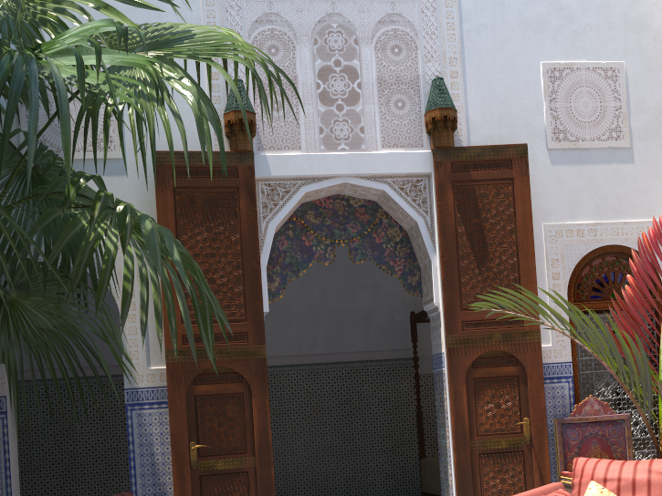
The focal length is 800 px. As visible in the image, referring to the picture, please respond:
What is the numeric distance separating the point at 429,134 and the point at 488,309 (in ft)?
3.92

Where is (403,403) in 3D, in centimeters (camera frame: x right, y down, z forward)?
(69, 147, 750)

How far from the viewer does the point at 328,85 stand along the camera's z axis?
5043 millimetres

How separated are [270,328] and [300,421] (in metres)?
0.92

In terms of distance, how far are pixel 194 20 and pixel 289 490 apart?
165 inches

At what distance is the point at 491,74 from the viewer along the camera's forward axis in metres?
5.21

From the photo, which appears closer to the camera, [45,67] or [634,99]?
[45,67]

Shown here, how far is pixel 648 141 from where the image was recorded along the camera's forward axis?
208 inches

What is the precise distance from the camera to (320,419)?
290 inches

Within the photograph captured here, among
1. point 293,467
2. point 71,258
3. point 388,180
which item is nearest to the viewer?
point 71,258

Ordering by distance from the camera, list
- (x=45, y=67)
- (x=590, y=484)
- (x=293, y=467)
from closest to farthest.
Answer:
(x=45, y=67)
(x=590, y=484)
(x=293, y=467)

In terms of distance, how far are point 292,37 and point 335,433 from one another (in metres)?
3.76

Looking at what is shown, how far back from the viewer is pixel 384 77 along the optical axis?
510cm

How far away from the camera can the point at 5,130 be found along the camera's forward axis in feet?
8.42

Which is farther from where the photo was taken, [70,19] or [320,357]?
[320,357]

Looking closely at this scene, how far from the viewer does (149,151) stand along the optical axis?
4816 mm

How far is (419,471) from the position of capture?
739 centimetres

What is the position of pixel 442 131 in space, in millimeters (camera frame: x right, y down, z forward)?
(669, -683, 4983)

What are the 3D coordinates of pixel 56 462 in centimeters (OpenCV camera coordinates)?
(-247, 191, 697)

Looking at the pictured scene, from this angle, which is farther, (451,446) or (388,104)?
(388,104)

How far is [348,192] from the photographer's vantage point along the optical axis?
5152 mm

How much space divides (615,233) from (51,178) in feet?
11.0

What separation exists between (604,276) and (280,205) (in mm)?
2085
